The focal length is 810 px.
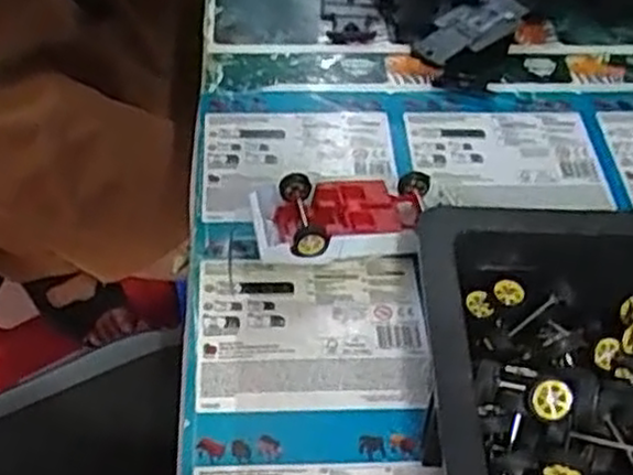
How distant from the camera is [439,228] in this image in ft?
1.326

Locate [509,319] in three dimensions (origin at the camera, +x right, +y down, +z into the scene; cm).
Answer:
(10.2, 4.4, 43.2)

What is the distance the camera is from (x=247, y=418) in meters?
0.430

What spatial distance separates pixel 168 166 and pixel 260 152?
0.275m

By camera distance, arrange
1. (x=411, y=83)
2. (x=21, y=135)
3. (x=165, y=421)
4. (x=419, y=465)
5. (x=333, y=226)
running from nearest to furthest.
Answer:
(x=419, y=465), (x=333, y=226), (x=165, y=421), (x=411, y=83), (x=21, y=135)

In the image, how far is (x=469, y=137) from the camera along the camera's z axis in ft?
1.964

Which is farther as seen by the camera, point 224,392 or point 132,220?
point 132,220

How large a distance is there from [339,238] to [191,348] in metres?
0.108

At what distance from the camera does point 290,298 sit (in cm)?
48.9

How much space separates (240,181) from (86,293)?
61.0 centimetres

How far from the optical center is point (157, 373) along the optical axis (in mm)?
610

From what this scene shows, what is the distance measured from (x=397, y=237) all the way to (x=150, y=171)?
399 mm

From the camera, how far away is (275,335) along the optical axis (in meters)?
0.468

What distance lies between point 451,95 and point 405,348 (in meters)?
0.237

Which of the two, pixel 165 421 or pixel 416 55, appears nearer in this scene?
pixel 165 421

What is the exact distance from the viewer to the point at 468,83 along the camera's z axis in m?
0.630

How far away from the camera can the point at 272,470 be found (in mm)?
411

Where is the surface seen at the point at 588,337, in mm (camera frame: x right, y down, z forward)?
(144, 54, 432)

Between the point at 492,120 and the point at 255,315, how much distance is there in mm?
252

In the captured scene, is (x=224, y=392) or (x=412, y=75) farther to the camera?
(x=412, y=75)

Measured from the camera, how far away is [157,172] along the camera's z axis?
0.820 metres

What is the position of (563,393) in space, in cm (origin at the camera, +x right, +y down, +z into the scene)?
(10.3, 6.6, 33.6)

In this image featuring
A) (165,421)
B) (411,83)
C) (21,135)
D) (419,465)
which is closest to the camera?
(419,465)
